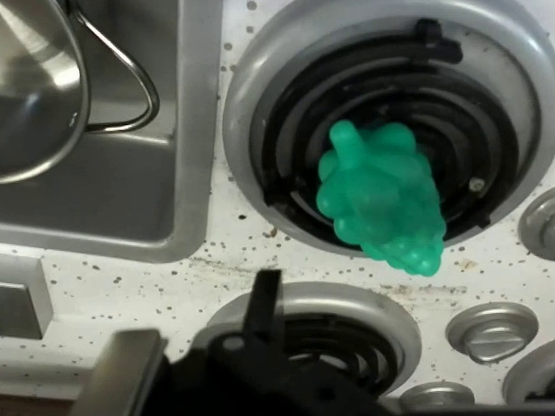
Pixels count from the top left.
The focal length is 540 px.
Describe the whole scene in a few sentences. A speckled white surface holds coil burners with metal rims and several silver knobs on the right. On the left is a metal sink with a shiny metal pan or pot in it, and a green, bumpy object shaped like a bunch of grapes rests on the upper burner. Dark gripper parts are blurred at the bottom of the view.
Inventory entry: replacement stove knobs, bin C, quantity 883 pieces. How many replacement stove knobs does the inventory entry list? 883 pieces
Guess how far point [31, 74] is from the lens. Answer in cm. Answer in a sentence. The distance from the camera to point [31, 74] is 27.5 cm.
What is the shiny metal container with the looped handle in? The sink
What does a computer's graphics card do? It produces the images that are shown on the screen.
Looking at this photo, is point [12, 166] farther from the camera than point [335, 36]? Yes
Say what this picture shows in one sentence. It shows a speckled white counter seen from above, with stove burners, part of a sink and a green toy-like object shaped like a bunch of grapes.
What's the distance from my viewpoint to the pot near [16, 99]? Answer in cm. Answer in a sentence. From where the picture was taken, the pot near [16, 99] is about 28.0 cm away.
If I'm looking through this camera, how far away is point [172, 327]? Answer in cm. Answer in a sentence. Point [172, 327] is at a depth of 32.6 cm.
